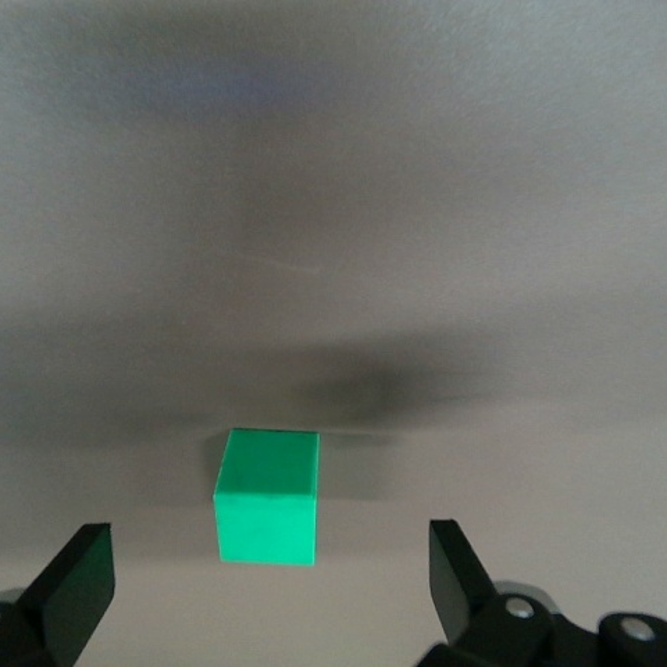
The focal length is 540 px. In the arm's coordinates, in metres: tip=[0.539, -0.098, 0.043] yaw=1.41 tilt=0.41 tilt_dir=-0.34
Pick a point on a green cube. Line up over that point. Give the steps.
Green cube: at (266, 492)
Where the gripper would land: (288, 421)
Offset right in the picture ≈ -0.005 m
Offset up in the picture ≈ -0.007 m
Picture right, in the arm's axes = (cos(yaw), sin(yaw)) = (cos(1.41), sin(1.41)) = (0.160, 0.987)
Picture up, in the arm's axes = (-sin(yaw), cos(yaw)) = (-0.987, 0.160)
Move = offset right * picture right + offset up * picture up = -0.005 * (0.160, 0.987) + (-0.007) * (-0.987, 0.160) = (0.006, -0.006) m
Target = tip + move = (0.539, -0.098) + (0.006, -0.006) = (0.545, -0.104) m
Distance to move = sqrt(0.006^2 + (-0.006)^2) = 0.008 m
Already lined up (within 0.02 m)? 0.008 < 0.02, so yes
